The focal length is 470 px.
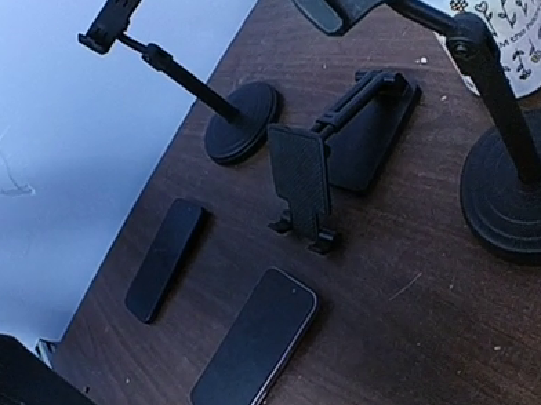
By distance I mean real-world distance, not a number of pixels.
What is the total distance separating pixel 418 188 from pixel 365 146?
0.07m

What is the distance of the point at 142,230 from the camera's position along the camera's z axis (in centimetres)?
60.3

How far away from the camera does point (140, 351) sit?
0.48m

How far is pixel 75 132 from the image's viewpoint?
63.1 centimetres

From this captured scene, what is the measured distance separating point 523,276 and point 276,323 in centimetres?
19.6

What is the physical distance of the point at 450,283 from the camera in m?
0.30

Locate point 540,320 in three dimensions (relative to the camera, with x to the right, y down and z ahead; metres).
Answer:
(0.166, 0.068, 0.247)

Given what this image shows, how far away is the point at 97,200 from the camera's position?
0.68 m

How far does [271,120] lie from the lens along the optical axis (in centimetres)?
50.8

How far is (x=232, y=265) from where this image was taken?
45.3 cm

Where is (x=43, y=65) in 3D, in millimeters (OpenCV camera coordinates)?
(-311, -196, 579)

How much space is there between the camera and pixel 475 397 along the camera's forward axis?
251 mm

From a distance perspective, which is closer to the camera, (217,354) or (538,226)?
(538,226)

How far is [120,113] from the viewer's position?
0.67 m

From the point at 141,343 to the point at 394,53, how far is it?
408 millimetres

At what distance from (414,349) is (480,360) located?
0.05 metres

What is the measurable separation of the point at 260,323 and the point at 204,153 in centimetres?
26.9

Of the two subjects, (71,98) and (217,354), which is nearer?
(217,354)

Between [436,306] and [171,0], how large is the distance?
0.59 metres

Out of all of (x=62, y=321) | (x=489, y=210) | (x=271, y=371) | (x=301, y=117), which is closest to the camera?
(x=489, y=210)

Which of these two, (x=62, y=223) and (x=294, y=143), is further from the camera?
(x=62, y=223)

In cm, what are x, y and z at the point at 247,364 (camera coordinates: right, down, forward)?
(-1.7, 13.3, 37.1)

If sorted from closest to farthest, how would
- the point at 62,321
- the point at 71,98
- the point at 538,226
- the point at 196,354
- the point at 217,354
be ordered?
the point at 538,226 < the point at 217,354 < the point at 196,354 < the point at 71,98 < the point at 62,321
